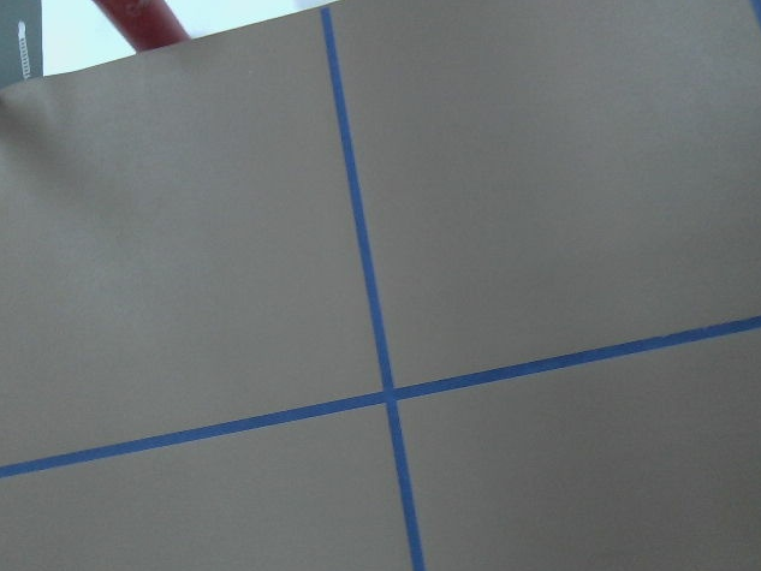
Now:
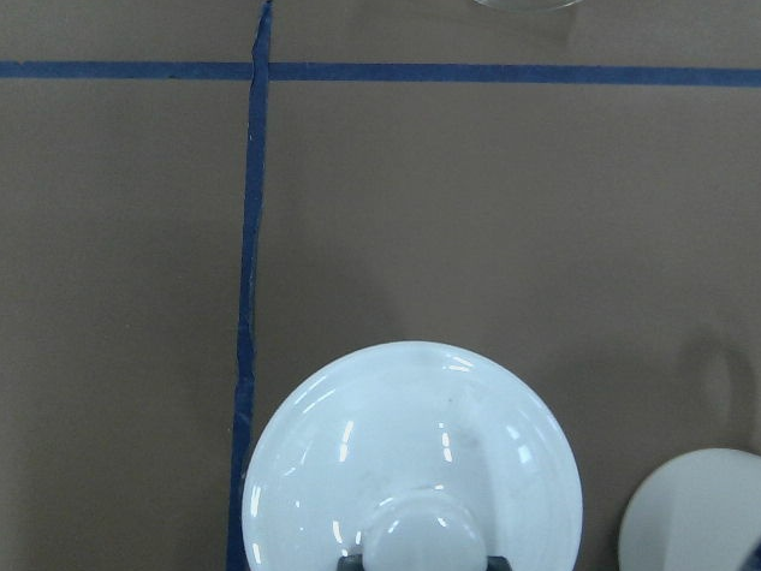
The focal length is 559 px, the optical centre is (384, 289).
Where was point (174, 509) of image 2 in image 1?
out of view
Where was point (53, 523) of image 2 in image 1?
out of view
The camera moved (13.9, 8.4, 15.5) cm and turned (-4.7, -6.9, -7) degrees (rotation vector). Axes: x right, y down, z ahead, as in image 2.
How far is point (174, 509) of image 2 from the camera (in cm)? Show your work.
In image 1: out of view, so can't triangulate
Estimated depth ≈ 27.6 cm
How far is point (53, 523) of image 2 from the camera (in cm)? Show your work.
In image 1: out of view, so can't triangulate
Estimated depth ≈ 27.6 cm
